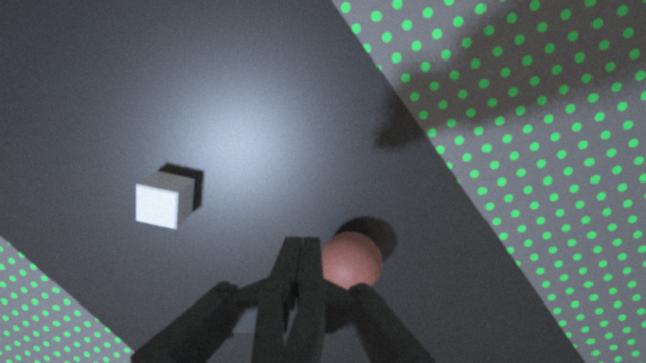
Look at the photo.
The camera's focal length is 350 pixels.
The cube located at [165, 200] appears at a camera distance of 0.230 m.
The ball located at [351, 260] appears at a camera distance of 0.223 m.
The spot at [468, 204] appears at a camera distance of 0.244 m.
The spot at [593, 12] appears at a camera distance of 0.198 m.
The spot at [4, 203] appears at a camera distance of 0.274 m.
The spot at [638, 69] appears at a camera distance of 0.207 m.
